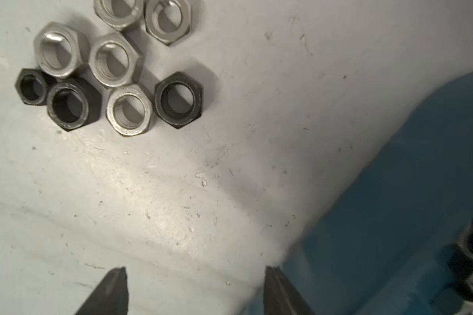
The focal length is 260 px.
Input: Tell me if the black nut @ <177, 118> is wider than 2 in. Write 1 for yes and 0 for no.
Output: 0
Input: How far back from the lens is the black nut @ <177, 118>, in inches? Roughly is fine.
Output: The black nut @ <177, 118> sits about 5 in away.
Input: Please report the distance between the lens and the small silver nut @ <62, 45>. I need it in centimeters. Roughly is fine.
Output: Looks like 14 cm.
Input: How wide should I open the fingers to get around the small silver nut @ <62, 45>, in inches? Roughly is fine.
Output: Roughly 1 in.
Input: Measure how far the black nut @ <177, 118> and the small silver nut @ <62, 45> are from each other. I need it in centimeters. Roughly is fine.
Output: Estimated: 7 cm.
